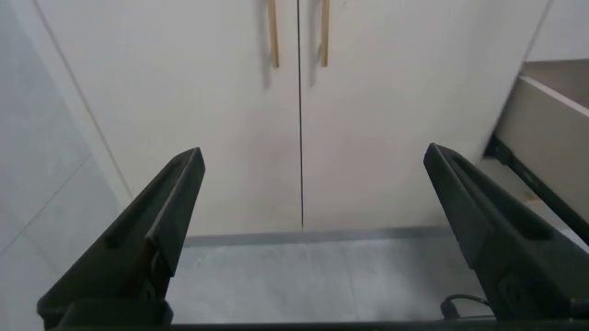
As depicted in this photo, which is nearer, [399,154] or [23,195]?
[23,195]

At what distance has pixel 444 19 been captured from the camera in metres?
0.481

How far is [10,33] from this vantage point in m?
0.450

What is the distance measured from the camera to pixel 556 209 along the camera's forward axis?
1.632ft

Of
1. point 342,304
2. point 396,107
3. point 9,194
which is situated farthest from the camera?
point 342,304

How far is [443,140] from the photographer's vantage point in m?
0.632

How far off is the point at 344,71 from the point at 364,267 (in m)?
0.560

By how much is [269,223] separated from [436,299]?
474 millimetres

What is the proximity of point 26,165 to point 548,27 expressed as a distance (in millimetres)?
896

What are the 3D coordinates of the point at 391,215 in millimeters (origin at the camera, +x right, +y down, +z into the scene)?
(256, 119, 785)

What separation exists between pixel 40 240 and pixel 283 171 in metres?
0.458

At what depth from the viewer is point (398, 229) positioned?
894 millimetres

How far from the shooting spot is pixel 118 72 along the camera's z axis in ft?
1.700

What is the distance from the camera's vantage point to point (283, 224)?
79.6 cm

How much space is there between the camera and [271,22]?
18.10 inches

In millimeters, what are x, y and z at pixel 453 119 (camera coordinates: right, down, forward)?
(324, -106, 603)

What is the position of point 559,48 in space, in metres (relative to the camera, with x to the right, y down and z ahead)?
(0.471, -0.219, 0.522)

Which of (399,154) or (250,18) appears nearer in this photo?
(250,18)

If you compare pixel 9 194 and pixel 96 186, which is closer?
pixel 9 194

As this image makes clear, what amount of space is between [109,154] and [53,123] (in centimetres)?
11.9

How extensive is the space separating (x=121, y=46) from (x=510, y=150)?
29.86 inches

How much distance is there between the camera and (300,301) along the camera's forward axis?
775 millimetres

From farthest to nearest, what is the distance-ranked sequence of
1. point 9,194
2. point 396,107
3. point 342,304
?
point 342,304, point 396,107, point 9,194
